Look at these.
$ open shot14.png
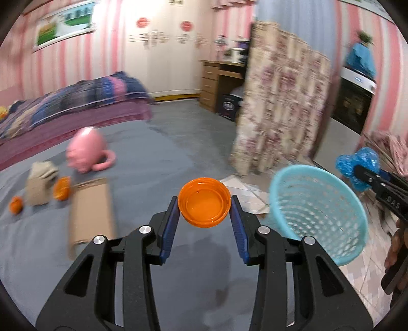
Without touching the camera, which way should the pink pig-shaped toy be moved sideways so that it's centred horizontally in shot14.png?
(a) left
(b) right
(b) right

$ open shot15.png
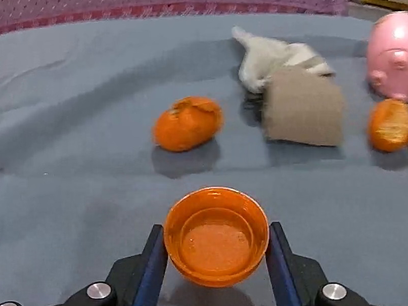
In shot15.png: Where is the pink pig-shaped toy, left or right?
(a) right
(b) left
(a) right

